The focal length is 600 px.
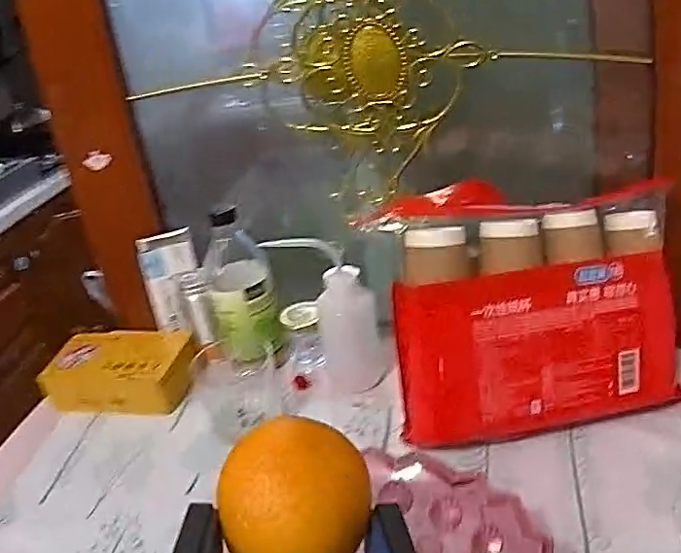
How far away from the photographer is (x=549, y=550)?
0.35 m

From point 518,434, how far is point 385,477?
16.6 cm

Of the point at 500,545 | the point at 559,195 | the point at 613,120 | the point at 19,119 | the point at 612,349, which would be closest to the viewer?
the point at 500,545

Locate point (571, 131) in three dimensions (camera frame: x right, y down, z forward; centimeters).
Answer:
(25.4, -16.5, 60.8)

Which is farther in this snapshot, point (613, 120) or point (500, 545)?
point (613, 120)

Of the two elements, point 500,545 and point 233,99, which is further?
point 233,99

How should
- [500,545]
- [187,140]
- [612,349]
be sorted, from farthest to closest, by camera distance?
[187,140], [612,349], [500,545]

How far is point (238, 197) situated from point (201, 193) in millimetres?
48

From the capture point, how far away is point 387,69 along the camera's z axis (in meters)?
0.61

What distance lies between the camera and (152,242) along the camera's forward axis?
2.398ft

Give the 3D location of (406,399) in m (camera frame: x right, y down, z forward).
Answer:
(0.061, 0.113, 0.538)

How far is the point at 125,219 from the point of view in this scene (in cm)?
75.0

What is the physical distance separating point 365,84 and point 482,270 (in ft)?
0.81

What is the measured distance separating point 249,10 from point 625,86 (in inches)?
16.34

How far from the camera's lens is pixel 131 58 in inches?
25.95

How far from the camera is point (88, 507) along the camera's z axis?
0.52 m

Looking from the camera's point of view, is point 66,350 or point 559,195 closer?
point 559,195

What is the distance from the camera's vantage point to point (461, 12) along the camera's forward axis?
1.867ft

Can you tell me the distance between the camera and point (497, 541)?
388 millimetres

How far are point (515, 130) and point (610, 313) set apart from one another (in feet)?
0.75

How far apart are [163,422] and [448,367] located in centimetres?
32.6

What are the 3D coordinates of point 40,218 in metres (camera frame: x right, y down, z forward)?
(-0.898, -0.201, 1.634)

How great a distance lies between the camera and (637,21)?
1.727 ft
